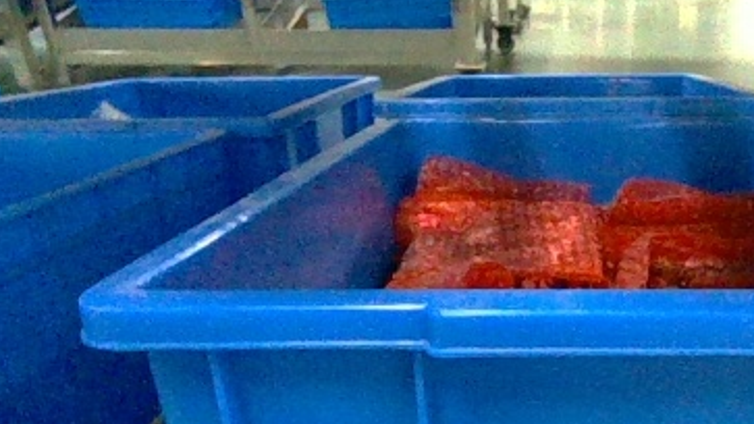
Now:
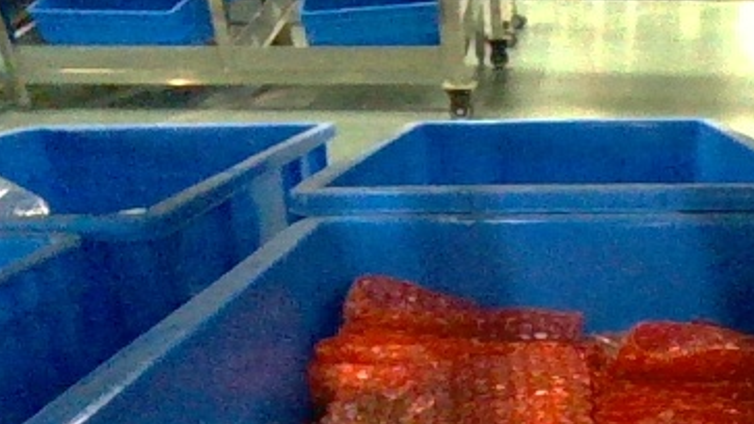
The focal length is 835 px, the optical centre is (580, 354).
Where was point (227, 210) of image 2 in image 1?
[312, 127]
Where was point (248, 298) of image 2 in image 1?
[365, 151]
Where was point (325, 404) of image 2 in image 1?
[407, 241]
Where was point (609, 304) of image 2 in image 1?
[609, 186]
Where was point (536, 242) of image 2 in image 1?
[556, 137]
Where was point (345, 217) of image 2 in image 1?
[416, 118]
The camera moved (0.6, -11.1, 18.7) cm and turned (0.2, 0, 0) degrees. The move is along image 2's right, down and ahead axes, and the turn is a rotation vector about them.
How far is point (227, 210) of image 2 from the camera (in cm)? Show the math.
In image 1: (312, 127)
Lens distortion: small
Corrected for the turn = (312, 127) rotated by (-0.2, 0, 0) degrees = (312, 130)
Disparity in x = 312 - 227 = 85 px
Pixels from centre = 312 - 580 = -268 px
Depth = (focal length * move right - pixels from centre * move ahead) / disparity = (835 * 0.6 - (-268) * 18.7) / 85 = (501 - (-5011.6)) / 85 = 5512.6 / 85 = 64.9 cm
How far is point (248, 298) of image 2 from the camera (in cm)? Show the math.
In image 1: (365, 151)
Lens distortion: small
Corrected for the turn = (365, 151) rotated by (-0.2, 0, 0) degrees = (365, 154)
Disparity in y = 154 - 298 = -144 px
Pixels from centre = 154 - 354 = -200 px
Depth = (focal length * move down - pixels from centre * move ahead) / disparity = (835 * (-11.1) - (-200) * 18.7) / (-144) = (-9268.5 - (-3740)) / (-144) = -5528.5 / (-144) = 38.4 cm
